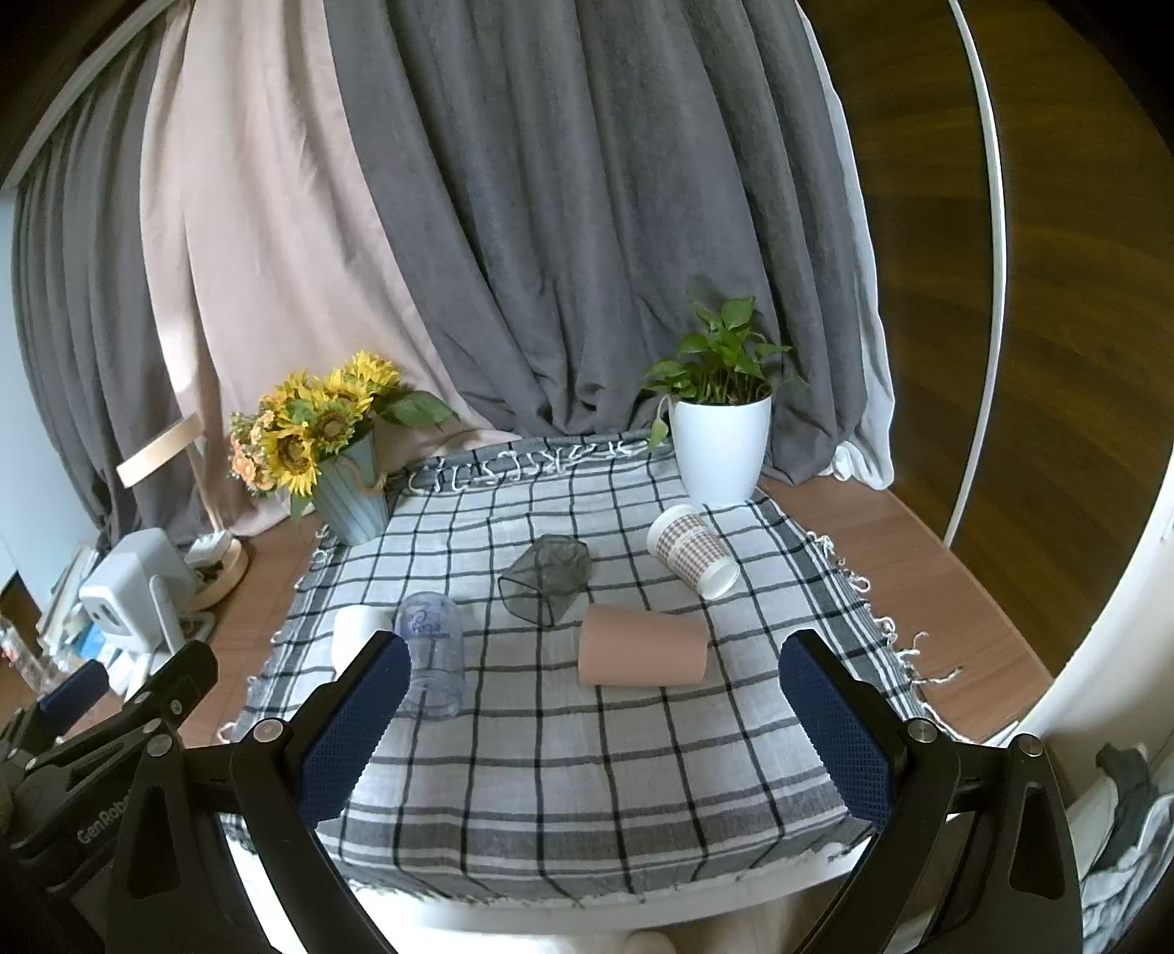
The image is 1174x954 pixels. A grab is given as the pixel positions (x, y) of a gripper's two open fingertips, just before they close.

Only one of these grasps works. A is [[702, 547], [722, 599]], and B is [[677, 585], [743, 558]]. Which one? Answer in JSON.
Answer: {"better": "B", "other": "finger_hits_object"}

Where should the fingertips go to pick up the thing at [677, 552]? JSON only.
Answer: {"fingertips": [[655, 565], [723, 535]]}

